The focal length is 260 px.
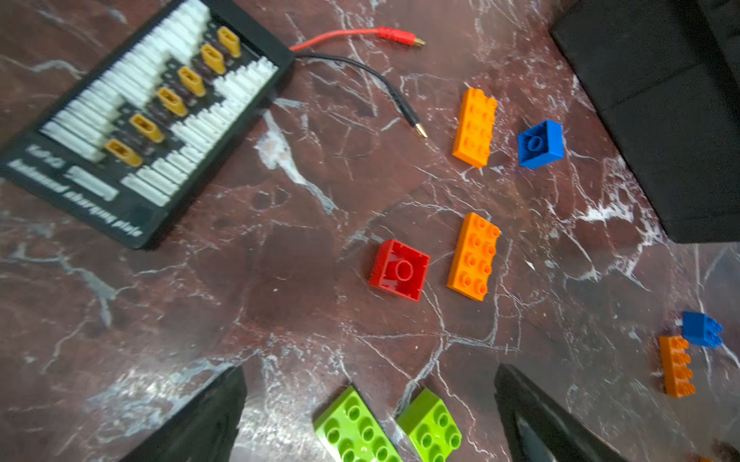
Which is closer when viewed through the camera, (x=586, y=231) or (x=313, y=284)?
(x=313, y=284)

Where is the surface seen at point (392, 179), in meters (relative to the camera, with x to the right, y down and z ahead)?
(0.019, -0.038, 0.208)

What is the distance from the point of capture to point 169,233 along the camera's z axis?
5.84 inches

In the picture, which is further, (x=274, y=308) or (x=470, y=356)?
(x=470, y=356)

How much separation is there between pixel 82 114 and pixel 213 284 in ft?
0.327

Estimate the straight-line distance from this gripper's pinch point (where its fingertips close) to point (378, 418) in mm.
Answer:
113

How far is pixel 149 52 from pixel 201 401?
16.7cm

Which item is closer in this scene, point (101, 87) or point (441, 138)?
point (101, 87)

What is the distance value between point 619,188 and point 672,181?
55 millimetres

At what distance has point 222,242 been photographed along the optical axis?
158 millimetres

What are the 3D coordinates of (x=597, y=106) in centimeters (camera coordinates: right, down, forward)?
(28.6, -14.6, 32.3)

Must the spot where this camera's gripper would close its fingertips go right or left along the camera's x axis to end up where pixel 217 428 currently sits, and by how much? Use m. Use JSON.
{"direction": "left", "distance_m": 0.047}

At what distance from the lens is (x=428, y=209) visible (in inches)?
8.55

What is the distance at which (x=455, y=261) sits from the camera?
0.710 ft

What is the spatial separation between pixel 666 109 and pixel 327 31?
0.365m

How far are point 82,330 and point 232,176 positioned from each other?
0.104 metres

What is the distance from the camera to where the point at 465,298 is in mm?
220

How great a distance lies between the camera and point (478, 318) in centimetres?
22.3

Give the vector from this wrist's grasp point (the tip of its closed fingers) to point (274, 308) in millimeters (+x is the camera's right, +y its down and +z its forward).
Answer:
(-60, -4, 69)

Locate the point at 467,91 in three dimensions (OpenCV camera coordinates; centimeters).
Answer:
(9.2, -12.1, 24.1)

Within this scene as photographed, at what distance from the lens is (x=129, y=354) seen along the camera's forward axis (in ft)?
0.444

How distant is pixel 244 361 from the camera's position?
0.154 meters

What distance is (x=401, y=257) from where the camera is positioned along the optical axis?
18.7 cm

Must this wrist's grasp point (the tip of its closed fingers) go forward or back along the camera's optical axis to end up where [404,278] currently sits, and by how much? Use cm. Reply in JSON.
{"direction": "forward", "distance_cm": 8.1}

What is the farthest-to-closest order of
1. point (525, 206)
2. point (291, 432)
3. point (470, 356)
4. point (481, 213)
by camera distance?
point (525, 206)
point (481, 213)
point (470, 356)
point (291, 432)

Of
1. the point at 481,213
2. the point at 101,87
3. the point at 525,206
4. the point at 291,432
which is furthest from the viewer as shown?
the point at 525,206
